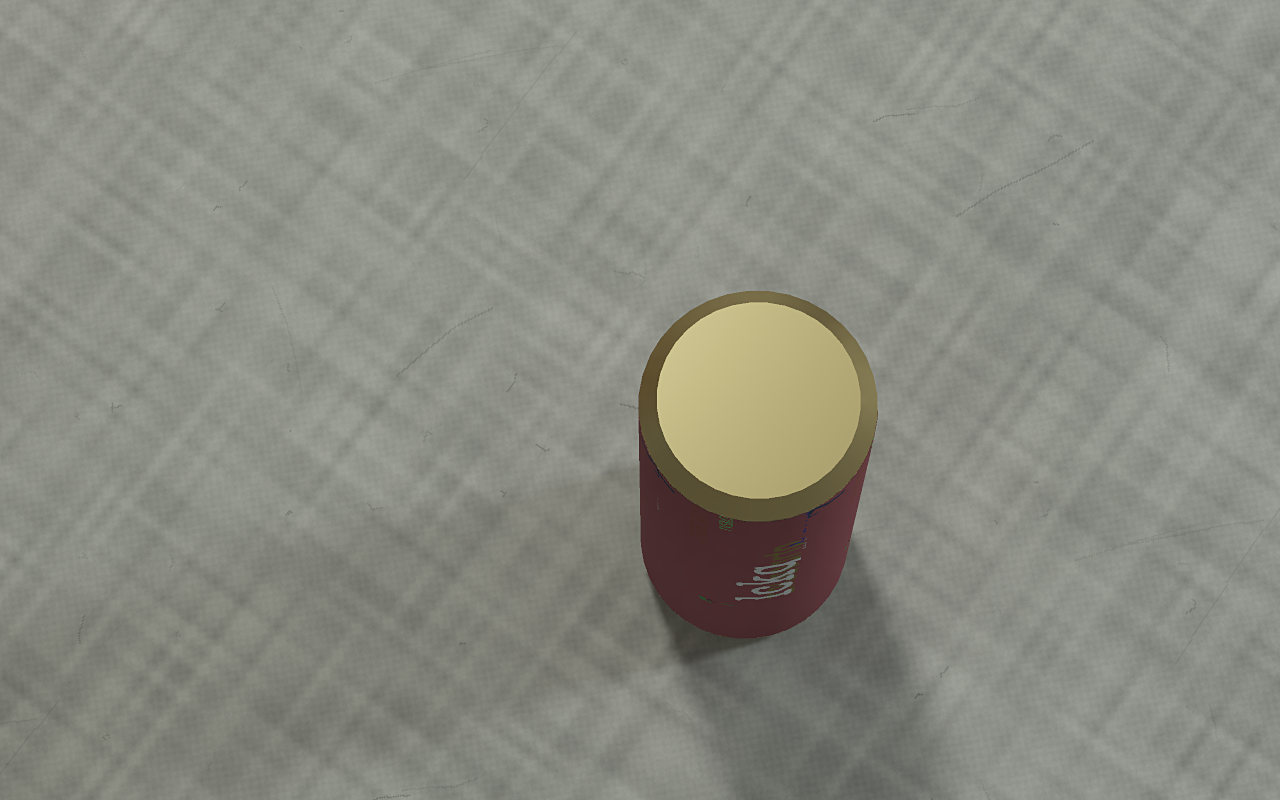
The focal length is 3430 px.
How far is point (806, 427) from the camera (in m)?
0.75
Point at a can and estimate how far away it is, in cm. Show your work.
Pixel: (752, 460)
Endpoints: (639, 465), (867, 465)
Size in the image = 867 - 639 = 228 px
Real size ≈ 5.2 cm
Depth = focal length * real size / size in the image = 3430 * 5.2 / 228 = 78.2 cm
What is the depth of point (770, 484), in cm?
75.0
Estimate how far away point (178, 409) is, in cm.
89.5
